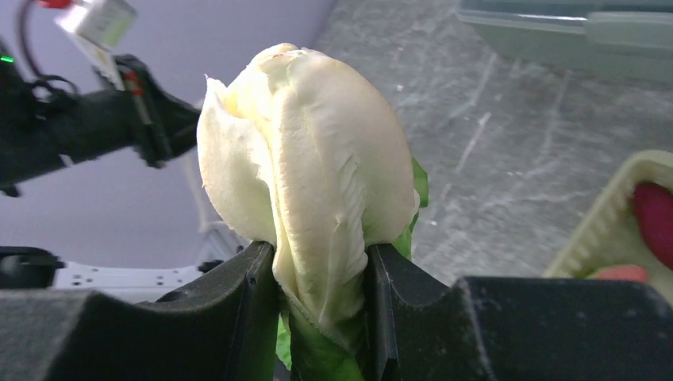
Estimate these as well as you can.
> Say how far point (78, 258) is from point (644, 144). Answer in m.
Point (644, 144) lies at a distance from point (78, 258) of about 0.986m.
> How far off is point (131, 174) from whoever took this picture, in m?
Point (131, 174) is at a depth of 0.733m.
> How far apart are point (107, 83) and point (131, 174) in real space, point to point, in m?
Straight-line distance, point (107, 83) to point (131, 174): 0.487m.
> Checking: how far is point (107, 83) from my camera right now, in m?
Point (107, 83) has a depth from the camera of 0.314m.
